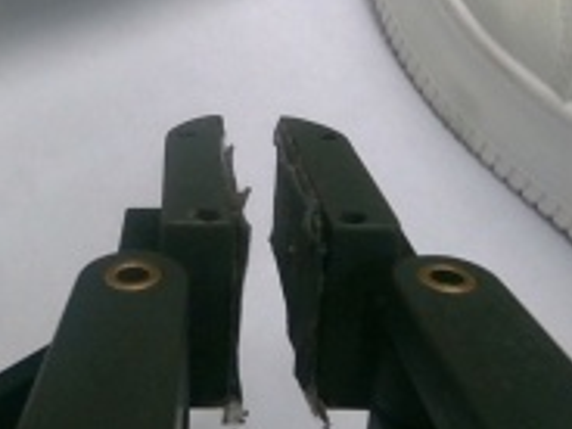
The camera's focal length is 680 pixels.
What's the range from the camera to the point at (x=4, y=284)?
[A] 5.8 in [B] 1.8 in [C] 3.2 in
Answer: A
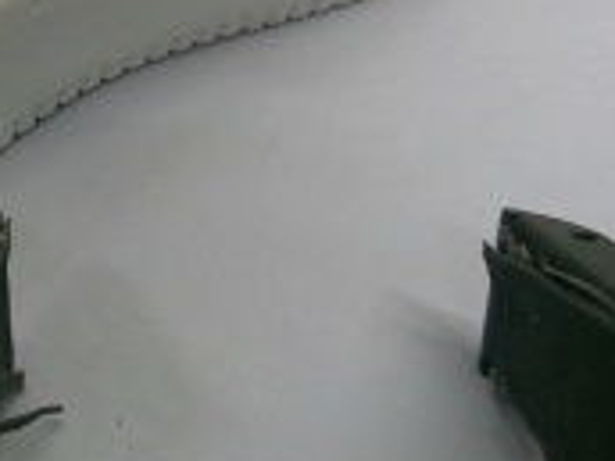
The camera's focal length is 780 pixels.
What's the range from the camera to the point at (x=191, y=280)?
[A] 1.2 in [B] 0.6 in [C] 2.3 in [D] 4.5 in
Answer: D
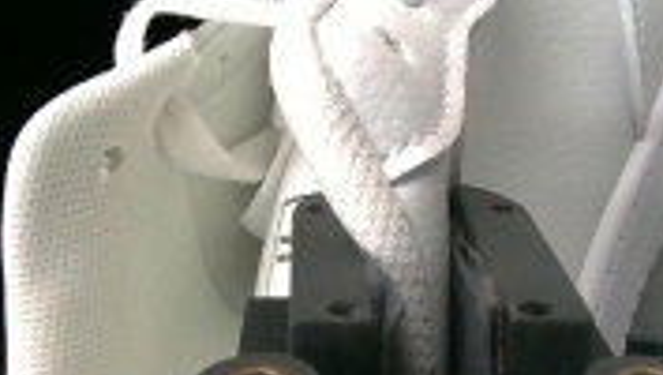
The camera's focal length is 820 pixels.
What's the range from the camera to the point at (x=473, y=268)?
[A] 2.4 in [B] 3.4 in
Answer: B
